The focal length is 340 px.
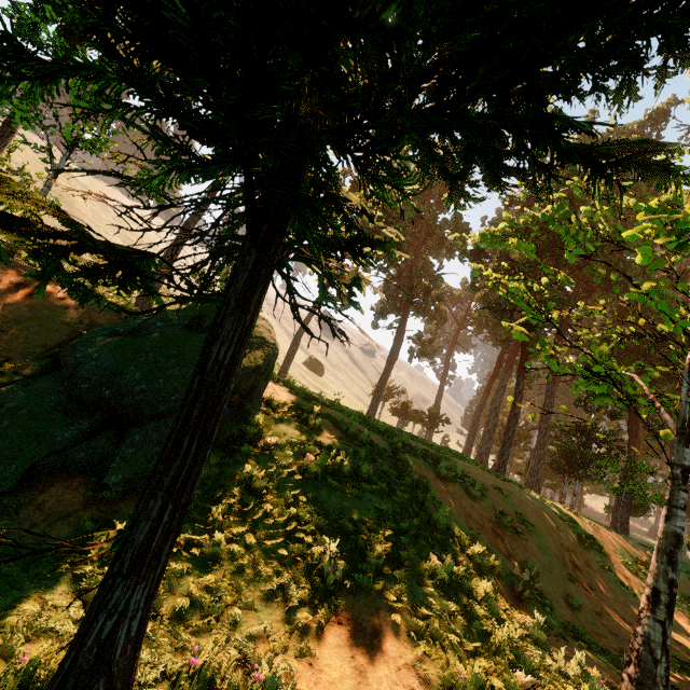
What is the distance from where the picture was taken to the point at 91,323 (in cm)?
830

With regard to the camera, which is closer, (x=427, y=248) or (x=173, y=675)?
(x=173, y=675)

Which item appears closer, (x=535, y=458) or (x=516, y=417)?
(x=516, y=417)

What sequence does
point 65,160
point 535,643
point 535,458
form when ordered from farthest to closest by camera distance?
point 535,458 > point 65,160 > point 535,643

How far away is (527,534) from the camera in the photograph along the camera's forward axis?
12430 millimetres

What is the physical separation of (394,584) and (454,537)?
3779 millimetres

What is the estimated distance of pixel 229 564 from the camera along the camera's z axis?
5129mm

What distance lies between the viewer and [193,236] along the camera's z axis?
3.75 m

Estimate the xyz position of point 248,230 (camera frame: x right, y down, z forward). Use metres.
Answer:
(-0.93, -1.11, 3.33)

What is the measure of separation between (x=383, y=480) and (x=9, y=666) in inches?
267

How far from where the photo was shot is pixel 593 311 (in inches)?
391

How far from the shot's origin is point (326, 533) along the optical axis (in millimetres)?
6168

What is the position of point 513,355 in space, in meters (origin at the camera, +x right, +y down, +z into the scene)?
(15.57, 0.95, 31.84)

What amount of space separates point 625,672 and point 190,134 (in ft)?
33.6

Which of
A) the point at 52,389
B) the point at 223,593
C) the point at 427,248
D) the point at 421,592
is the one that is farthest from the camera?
the point at 427,248

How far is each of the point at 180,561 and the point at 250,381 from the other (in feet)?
12.3

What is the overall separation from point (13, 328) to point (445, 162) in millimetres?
8641

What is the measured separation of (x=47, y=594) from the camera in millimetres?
4043

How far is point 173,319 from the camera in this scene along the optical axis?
832 centimetres

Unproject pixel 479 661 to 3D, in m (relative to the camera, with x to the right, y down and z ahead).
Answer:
(1.78, 4.19, 4.57)

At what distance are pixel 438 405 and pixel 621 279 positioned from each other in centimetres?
2325

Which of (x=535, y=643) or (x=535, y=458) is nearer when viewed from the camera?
(x=535, y=643)

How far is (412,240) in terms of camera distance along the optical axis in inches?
1380
